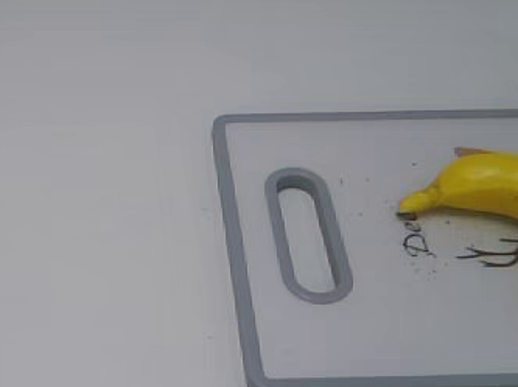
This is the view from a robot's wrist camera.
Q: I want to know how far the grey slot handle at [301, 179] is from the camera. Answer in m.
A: 0.492
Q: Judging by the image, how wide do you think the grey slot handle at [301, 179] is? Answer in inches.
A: 1.6
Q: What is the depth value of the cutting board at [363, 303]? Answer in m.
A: 0.426
